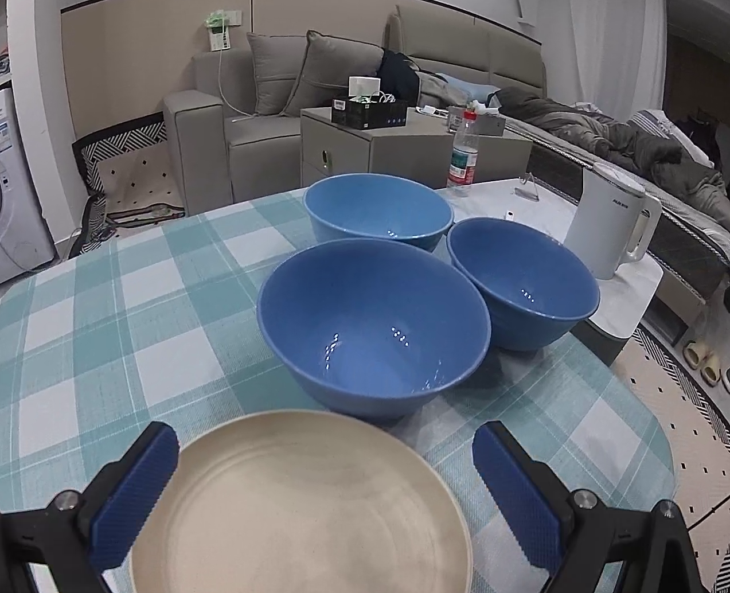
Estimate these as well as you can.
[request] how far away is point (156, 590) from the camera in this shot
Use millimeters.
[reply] 121 mm.
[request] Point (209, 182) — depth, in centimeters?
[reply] 120.6 cm.
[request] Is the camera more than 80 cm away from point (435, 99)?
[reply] Yes.
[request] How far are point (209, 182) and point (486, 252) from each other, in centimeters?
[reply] 116.3 cm.
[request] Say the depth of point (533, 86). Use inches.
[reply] 103.0 in.
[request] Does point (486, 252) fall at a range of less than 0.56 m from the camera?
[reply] Yes.
